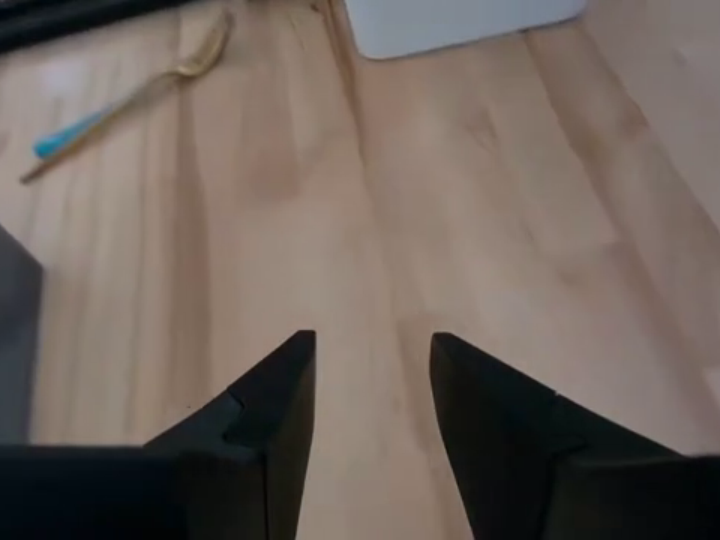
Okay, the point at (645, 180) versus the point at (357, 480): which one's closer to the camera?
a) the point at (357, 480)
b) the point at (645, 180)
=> a)
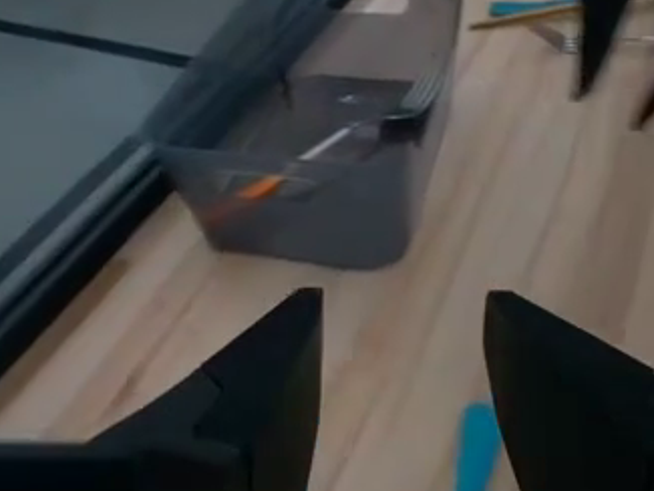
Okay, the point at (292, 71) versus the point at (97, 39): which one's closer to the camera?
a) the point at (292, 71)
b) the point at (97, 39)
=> a)
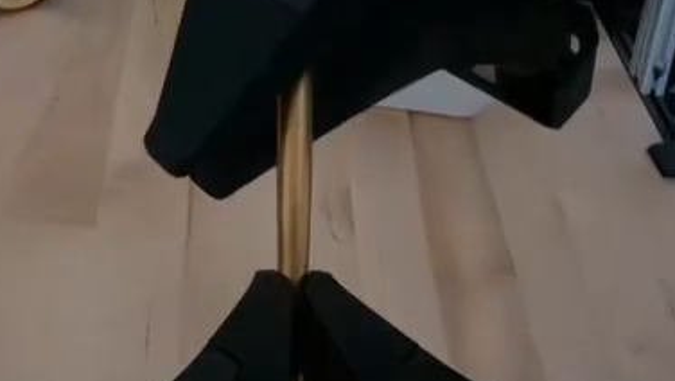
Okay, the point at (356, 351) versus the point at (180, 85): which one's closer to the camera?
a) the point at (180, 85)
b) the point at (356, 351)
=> b)
